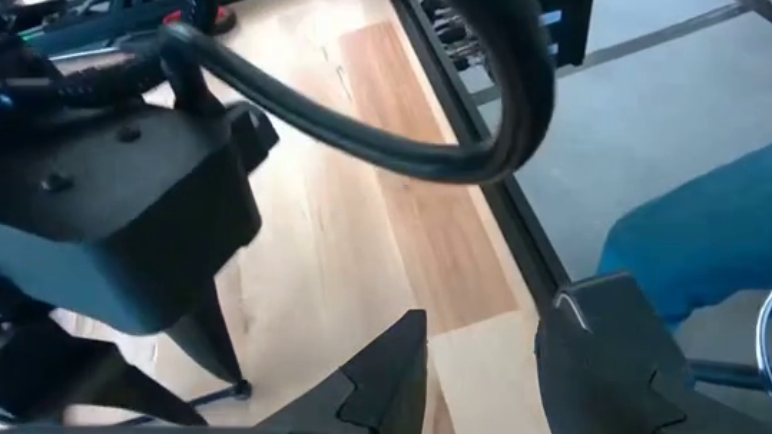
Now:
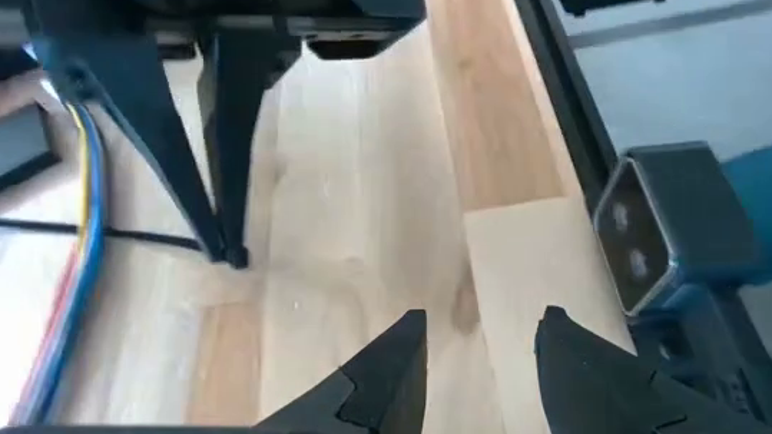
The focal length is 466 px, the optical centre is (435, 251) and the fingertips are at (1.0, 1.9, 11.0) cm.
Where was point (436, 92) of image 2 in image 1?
[384, 215]
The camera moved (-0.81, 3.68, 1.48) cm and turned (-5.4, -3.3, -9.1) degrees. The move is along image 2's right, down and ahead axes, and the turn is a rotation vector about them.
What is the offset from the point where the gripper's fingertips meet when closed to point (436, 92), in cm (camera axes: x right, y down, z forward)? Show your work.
Same point in image 1: (384, 215)
Lens distortion: small
Corrected for the turn = (384, 215) rotated by (5.4, 3.3, 9.1) degrees = (420, 165)
Shift in y = 165 − 92 = 73 px
Pixels from centre = 165 − 251 = -86 px
Depth = (focal length × move down − pixels from centre × move ahead) ÷ shift = (466 × 3.68 − (-86) × 1.48) ÷ 73 = (1714.88 − (-127.28)) ÷ 73 = 1842.16 ÷ 73 = 25.2 cm
Right of the camera = (x − centre x) × depth ÷ focal length = (436 − 435) × 25.2 ÷ 466 = 0.1 cm
Down from the camera = (y − centre y) × depth ÷ focal length = (92 − 251) × 25.2 ÷ 466 = -8.6 cm
From the fingertips = (right, down, depth) − fingertips = (0.1, -8.6, 25.2) − (1.0, 1.9, 11.0) = (-0.9, -10.5, 14.2) cm
Between the fingers? no
